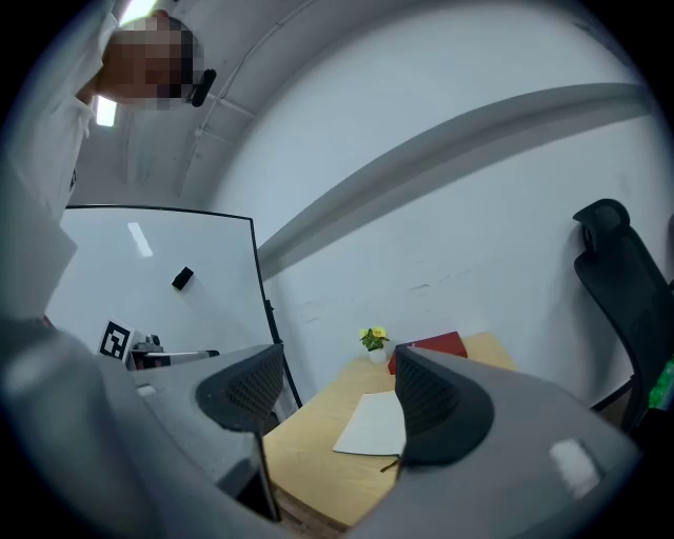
Give me the range from the camera to the spot at pixel x=390, y=202.
Answer:
65.0 cm
Give me the range from the camera to the spot at pixel x=318, y=350.
Answer:
87.5 cm
Give me the range from the camera to the spot at pixel x=350, y=226.
Answer:
76.0 cm
